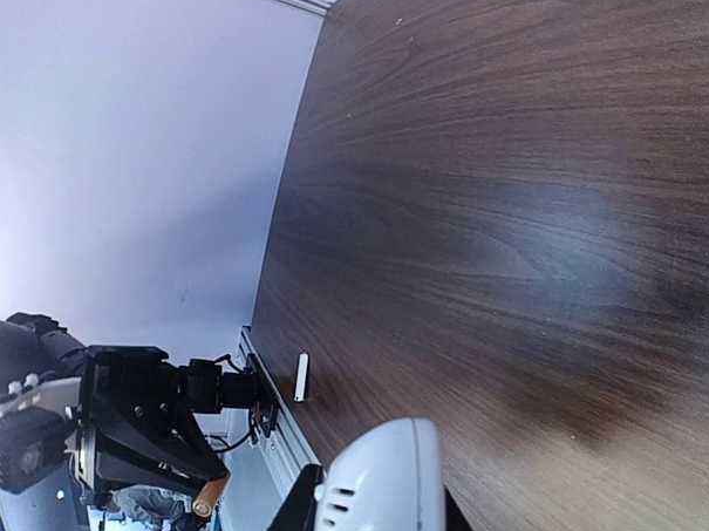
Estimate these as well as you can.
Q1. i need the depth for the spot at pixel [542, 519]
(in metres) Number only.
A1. 0.171

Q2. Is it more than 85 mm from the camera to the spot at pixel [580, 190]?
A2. Yes.

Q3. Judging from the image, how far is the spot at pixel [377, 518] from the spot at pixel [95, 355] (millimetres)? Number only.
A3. 210

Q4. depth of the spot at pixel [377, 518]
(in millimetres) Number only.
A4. 62

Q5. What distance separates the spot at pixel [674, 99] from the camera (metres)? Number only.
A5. 0.140

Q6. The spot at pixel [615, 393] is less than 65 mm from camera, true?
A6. No.

